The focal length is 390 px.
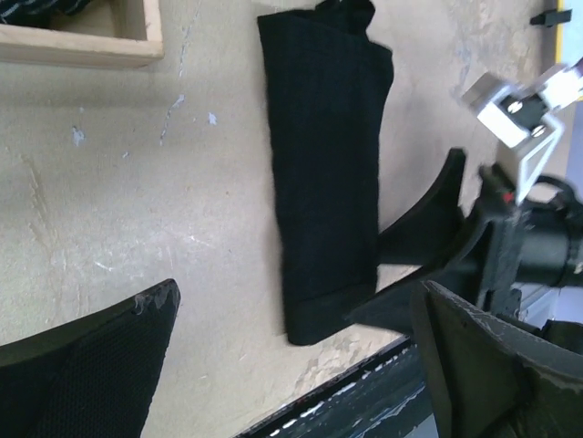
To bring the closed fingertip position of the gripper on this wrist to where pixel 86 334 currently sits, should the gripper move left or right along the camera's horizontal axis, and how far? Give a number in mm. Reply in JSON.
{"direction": "left", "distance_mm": 52}

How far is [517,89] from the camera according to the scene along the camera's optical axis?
0.204 meters

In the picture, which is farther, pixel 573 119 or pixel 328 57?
pixel 573 119

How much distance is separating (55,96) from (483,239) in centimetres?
22.7

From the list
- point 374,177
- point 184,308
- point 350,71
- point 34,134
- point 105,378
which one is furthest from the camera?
point 374,177

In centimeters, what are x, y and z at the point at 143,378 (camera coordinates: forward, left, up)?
(12.2, 4.5, -4.9)

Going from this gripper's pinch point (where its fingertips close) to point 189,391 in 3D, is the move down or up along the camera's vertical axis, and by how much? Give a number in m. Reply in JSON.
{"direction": "down", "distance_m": 0.088}

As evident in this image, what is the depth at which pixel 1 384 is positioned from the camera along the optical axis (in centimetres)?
7.0

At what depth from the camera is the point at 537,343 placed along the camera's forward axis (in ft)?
0.277

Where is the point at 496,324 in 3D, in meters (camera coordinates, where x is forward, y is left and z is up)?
(0.097, -0.053, -0.027)

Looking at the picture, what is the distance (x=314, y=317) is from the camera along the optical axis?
11.97 inches

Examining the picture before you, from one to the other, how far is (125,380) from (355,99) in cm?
23.6

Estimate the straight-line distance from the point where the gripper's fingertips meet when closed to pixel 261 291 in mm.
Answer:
139

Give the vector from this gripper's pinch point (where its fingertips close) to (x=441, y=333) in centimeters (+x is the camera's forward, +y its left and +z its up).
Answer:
(-2.4, -4.5, -1.1)

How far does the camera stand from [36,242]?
0.643 ft

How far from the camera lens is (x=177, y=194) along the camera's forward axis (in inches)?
9.14

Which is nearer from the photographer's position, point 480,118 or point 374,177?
point 480,118

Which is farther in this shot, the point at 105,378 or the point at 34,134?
the point at 34,134

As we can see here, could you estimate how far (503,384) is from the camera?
0.082 m

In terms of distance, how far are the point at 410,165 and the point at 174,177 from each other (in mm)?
220

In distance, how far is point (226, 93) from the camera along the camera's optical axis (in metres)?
0.238

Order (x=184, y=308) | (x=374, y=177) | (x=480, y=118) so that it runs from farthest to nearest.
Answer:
1. (x=374, y=177)
2. (x=184, y=308)
3. (x=480, y=118)

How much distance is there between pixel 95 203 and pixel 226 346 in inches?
5.09

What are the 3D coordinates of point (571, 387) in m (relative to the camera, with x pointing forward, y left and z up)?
(0.059, -0.045, -0.027)

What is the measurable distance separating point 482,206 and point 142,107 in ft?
0.625

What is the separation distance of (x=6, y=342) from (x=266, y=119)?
183 mm

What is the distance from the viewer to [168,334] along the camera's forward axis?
141 millimetres
